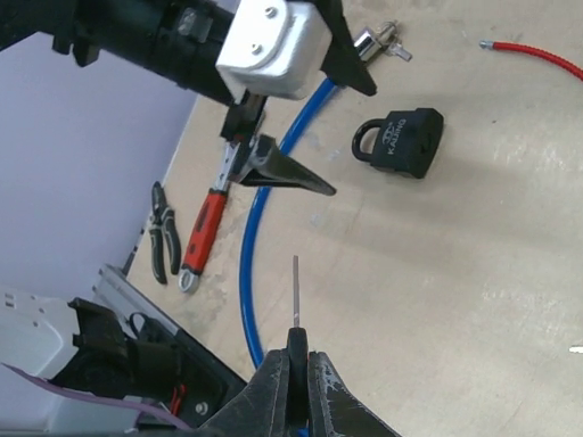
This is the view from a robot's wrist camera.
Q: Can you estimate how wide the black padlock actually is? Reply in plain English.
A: 5.2 centimetres wide.
